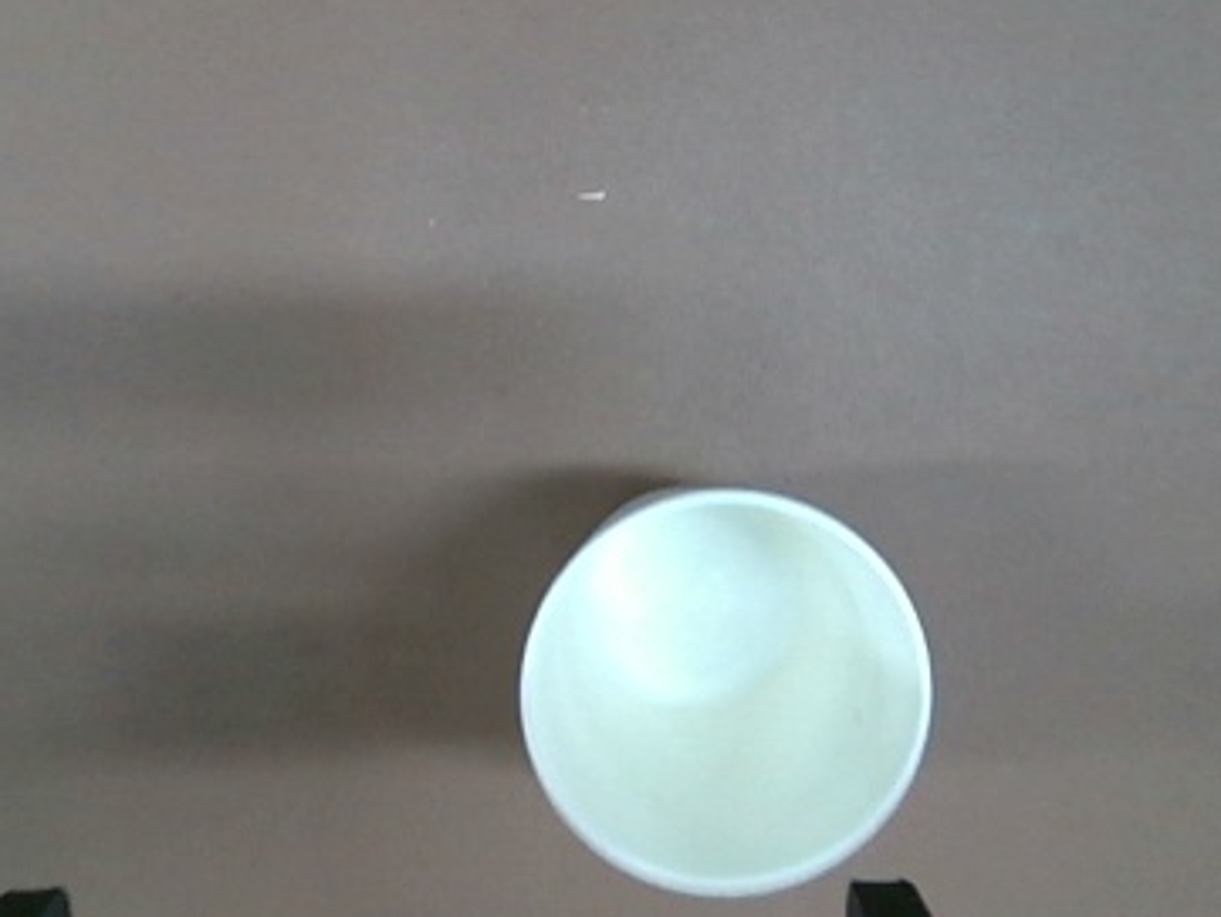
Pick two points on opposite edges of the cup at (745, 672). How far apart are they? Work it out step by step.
True size ~ 8.0 cm
Endpoints: (580, 838), (870, 548)
Size in pixels = sqrt((870 - 580)**2 + (838 - 548)**2) = 410 px
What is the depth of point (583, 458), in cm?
32.1
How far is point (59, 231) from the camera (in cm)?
31.9
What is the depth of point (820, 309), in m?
0.32
